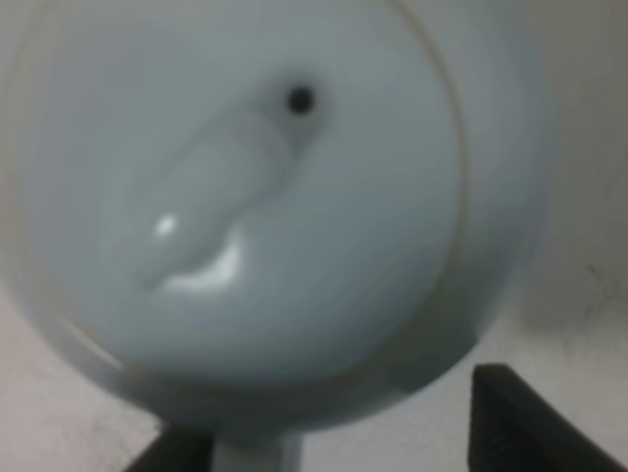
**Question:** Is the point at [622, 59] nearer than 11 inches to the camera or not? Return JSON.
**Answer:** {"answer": true}

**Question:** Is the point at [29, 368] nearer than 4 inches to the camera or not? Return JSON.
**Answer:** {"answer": false}

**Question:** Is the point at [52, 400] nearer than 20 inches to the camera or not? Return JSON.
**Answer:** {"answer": true}

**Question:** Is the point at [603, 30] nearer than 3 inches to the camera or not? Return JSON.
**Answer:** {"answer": false}

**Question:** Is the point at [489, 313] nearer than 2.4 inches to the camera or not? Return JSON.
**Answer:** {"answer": false}

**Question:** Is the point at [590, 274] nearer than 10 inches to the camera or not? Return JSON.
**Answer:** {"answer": true}

